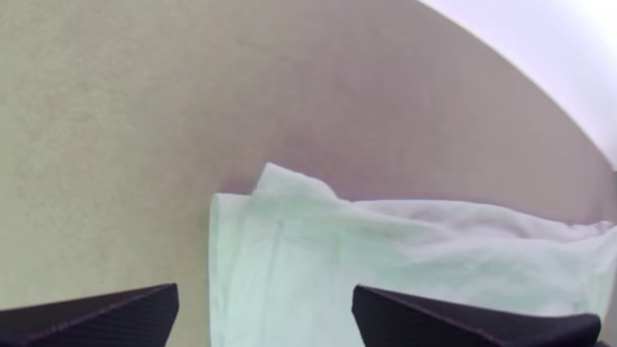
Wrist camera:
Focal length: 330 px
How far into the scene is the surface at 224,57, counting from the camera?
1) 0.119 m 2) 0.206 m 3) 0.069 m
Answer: 2
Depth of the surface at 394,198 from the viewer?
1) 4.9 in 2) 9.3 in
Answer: 2
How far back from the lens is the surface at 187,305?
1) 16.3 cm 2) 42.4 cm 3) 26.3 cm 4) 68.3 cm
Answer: 1
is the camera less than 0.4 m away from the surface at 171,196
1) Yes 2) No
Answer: 1
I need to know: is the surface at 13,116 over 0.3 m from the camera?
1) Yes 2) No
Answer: 2
